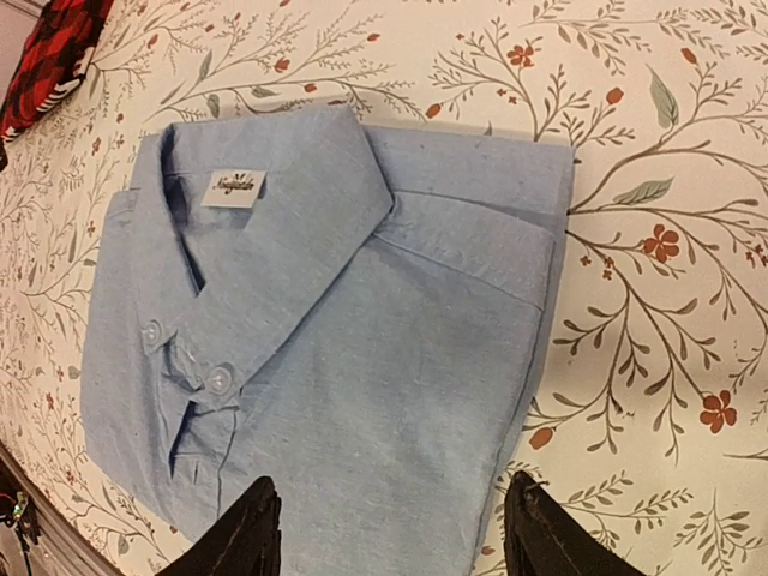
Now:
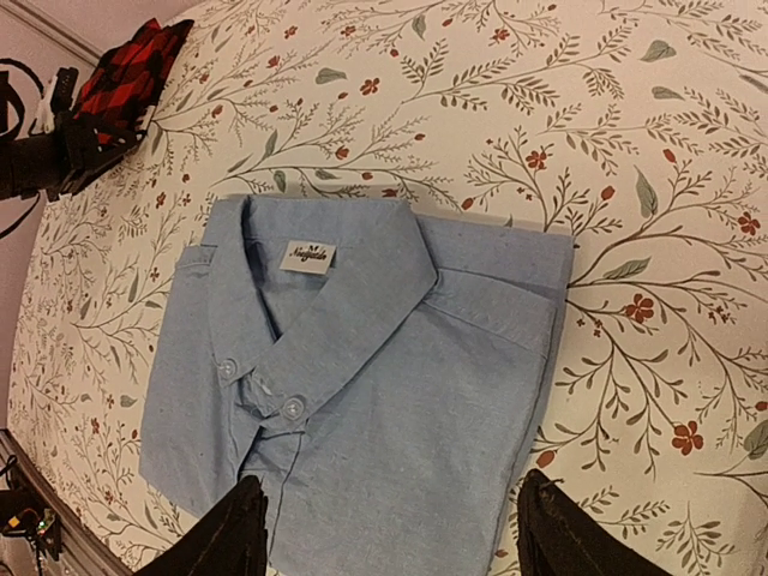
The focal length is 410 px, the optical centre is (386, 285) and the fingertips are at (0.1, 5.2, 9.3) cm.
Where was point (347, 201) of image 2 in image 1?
[280, 115]
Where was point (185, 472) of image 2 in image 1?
[124, 453]
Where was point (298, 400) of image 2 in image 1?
[224, 369]
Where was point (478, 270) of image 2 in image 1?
[447, 192]
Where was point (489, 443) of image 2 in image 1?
[468, 421]
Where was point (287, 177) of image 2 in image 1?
[221, 100]
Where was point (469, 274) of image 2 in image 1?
[435, 197]
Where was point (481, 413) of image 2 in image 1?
[456, 382]
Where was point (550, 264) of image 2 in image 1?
[543, 182]
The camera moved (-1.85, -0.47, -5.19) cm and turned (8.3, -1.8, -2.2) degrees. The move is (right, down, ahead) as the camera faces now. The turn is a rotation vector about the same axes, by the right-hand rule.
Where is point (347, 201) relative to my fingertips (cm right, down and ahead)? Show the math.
In image 1: (280, 115)
Lens distortion: too large to triangulate
Depth by eye ≈ 23.9 cm
Right of the camera = (x − centre x) × depth ÷ focal length = (347 − 386) × 23.9 ÷ 410 = -2.3 cm
Down from the camera = (y − centre y) × depth ÷ focal length = (201 − 285) × 23.9 ÷ 410 = -4.9 cm
Offset = (right, down, depth) − fingertips = (-2.3, -4.9, 23.9) − (0.1, 5.2, 9.3) = (-2.4, -10.1, 14.6) cm
Would closing now pinch that exact spot? no
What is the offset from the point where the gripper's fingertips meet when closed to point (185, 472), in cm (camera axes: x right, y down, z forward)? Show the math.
In image 1: (124, 453)
Lens distortion: too large to triangulate
Depth by eye ≈ 24.1 cm
Right of the camera ≈ -14.0 cm
Down from the camera ≈ 13.0 cm
Offset = (right, down, depth) − fingertips = (-14.0, 13.0, 24.1) − (0.1, 5.2, 9.3) = (-14.1, 7.8, 14.8) cm
Would closing now pinch that exact spot? no
